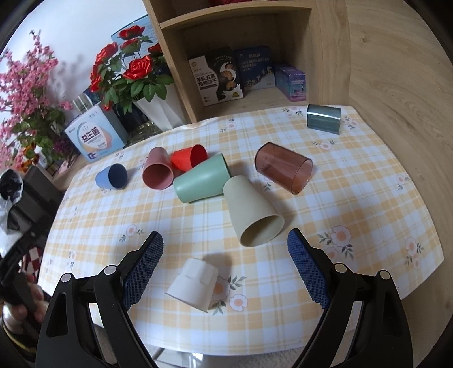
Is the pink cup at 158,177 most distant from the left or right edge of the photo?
Right.
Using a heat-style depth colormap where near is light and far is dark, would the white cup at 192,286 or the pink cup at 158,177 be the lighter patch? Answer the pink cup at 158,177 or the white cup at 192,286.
The white cup.
